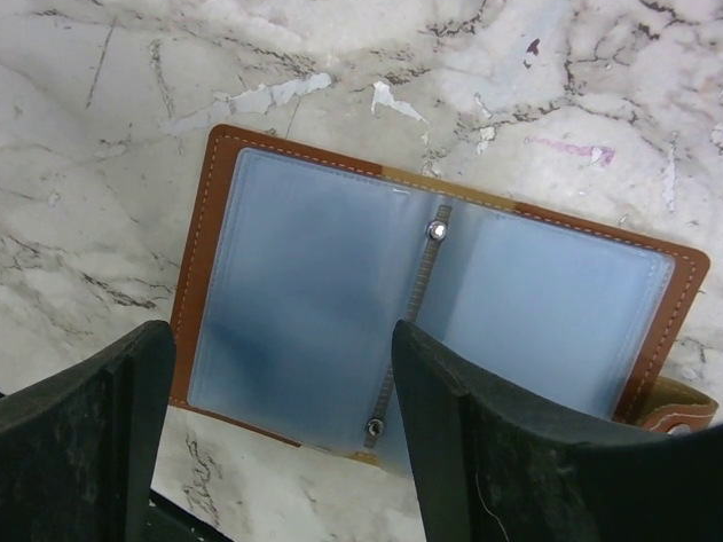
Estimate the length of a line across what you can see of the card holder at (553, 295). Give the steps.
Real size ~ 17.4 cm
Opposite edges: (183, 264), (715, 403)
Size in pixels = sqrt((715 - 183)**2 + (403 - 264)**2) = 550 px
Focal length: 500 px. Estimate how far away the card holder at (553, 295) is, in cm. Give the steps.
Depth = focal length * real size / size in pixels = 500 * 17.4 / 550 = 15.8 cm
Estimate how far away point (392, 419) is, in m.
0.18
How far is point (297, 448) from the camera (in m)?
0.19
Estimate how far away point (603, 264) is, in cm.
15.4
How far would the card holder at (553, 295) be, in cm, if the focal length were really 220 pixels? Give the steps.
Depth = focal length * real size / size in pixels = 220 * 17.4 / 550 = 7.0 cm
